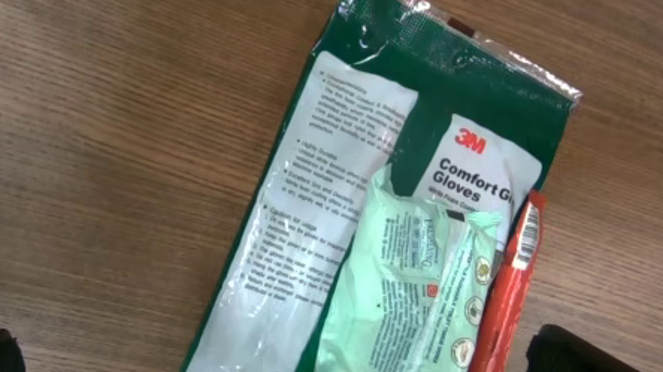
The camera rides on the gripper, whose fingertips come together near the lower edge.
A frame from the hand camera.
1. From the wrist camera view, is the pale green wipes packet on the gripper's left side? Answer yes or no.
No
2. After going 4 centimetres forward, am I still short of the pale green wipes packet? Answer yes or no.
Yes
